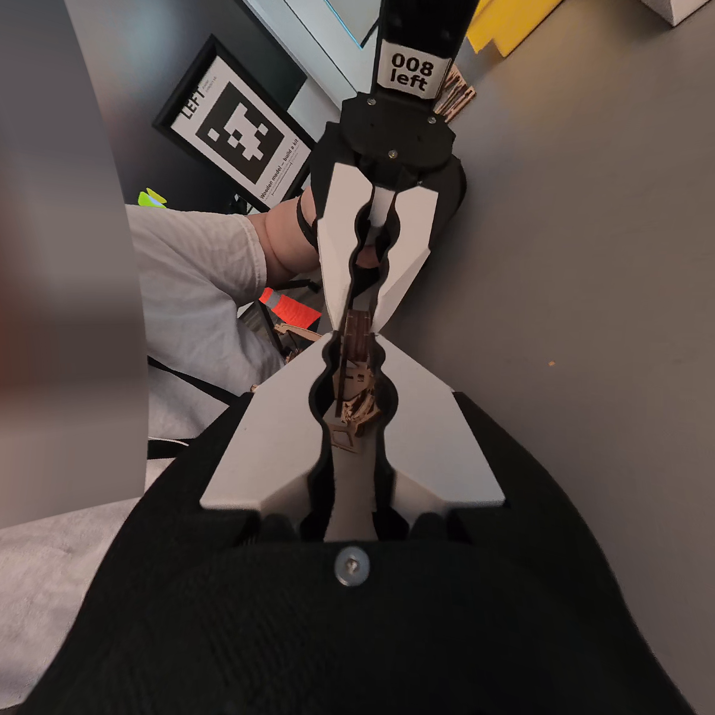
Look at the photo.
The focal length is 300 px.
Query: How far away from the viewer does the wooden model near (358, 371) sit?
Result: Roughly 5.7 inches.
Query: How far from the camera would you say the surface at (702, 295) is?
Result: About 4.4 inches.
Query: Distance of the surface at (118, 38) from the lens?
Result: Maybe 39.6 inches.
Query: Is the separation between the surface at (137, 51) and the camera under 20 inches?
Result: no
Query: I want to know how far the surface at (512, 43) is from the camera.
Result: It's roughly 12.4 inches from the lens.
